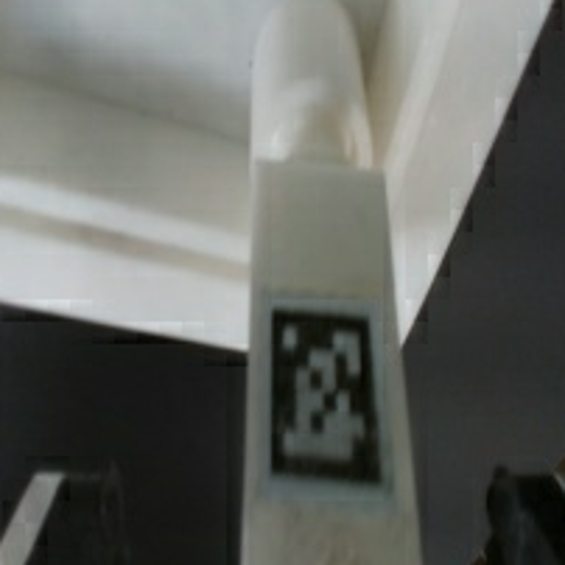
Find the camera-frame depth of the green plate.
I don't see any green plate in this image.
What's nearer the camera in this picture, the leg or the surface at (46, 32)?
The leg.
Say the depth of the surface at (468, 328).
~19.6 centimeters.
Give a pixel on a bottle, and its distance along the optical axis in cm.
There isn't a bottle in this view.
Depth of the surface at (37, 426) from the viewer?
~21.8 centimeters.
